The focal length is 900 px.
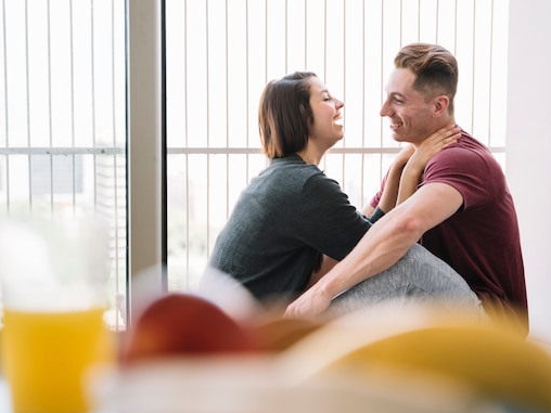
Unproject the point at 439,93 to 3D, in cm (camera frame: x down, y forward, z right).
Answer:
(-31, 247, 45)

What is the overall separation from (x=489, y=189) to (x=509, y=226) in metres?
0.14

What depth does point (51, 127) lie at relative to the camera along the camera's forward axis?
334 centimetres

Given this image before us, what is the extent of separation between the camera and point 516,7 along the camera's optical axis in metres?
3.26

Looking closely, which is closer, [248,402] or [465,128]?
[248,402]

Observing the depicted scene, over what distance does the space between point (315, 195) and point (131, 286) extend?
0.72 metres

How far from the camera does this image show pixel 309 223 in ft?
7.38

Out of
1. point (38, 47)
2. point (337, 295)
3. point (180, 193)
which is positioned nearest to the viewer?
point (337, 295)

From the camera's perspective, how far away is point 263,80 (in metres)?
3.91

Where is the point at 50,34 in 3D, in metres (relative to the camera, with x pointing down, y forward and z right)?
(-0.63, 3.28, -0.82)

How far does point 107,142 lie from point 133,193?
79 centimetres

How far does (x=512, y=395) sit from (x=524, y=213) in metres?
2.94

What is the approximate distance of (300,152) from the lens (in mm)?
2451

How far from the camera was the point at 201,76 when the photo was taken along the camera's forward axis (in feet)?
12.6

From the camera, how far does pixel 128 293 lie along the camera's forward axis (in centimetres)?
276

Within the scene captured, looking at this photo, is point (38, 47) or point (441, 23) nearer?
point (38, 47)

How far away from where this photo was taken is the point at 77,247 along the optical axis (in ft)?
1.73

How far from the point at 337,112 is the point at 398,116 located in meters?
0.17

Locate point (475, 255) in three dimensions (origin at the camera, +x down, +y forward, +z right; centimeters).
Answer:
(13, 235, 52)

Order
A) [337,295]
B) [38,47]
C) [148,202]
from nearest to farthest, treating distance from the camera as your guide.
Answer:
1. [337,295]
2. [148,202]
3. [38,47]

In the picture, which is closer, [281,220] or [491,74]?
[281,220]

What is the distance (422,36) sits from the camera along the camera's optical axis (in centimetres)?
405

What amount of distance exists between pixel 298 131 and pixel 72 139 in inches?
49.4
